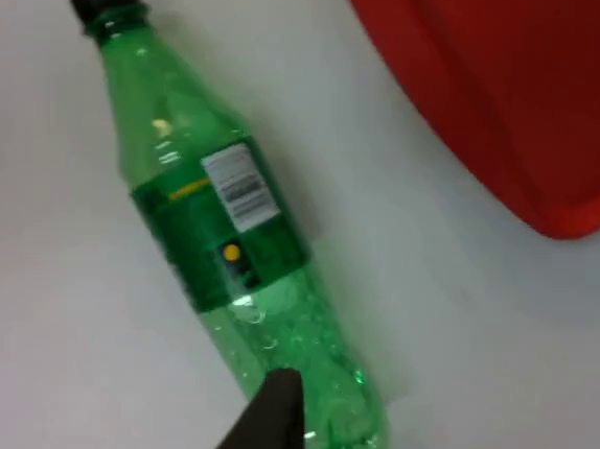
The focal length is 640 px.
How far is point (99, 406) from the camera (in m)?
0.333
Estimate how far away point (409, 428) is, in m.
0.337
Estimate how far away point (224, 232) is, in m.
0.268
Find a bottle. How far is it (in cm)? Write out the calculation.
Location: (225, 239)
Edge pixels: (165, 257), (280, 193)
Span in pixels = sqrt((280 - 165)^2 + (257 - 193)^2) = 132 px
True span: about 5.8 cm
Distance = focal length * true span / span in pixels = 640 * 5.8 / 132 = 28.1 cm
